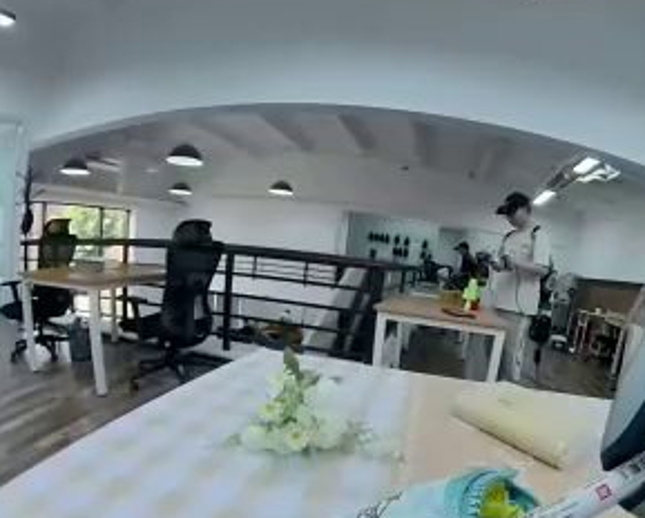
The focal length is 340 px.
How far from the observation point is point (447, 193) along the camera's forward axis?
4.963 metres

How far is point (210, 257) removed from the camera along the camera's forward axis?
2570 mm

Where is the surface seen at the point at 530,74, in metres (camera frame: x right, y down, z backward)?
(1.564, -1.688, -2.489)

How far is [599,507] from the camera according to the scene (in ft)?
0.266

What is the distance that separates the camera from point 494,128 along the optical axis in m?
2.649

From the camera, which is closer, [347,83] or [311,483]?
[311,483]

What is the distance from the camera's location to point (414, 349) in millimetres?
3788

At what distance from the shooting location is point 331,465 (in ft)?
1.249

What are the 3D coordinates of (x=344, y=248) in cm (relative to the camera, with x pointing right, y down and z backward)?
(33.2, -15.8, -540.9)

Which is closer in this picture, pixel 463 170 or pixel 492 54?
pixel 492 54

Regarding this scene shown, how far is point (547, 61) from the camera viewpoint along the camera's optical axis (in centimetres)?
243.4

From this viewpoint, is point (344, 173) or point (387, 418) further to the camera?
point (344, 173)

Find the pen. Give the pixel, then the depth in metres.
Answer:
(608,492), 0.083 metres

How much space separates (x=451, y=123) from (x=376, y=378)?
8.992ft

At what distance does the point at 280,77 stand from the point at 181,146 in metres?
2.847

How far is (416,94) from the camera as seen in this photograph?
282.0 centimetres

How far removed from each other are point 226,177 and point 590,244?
5.922 metres

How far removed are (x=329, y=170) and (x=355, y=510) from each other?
545.4cm
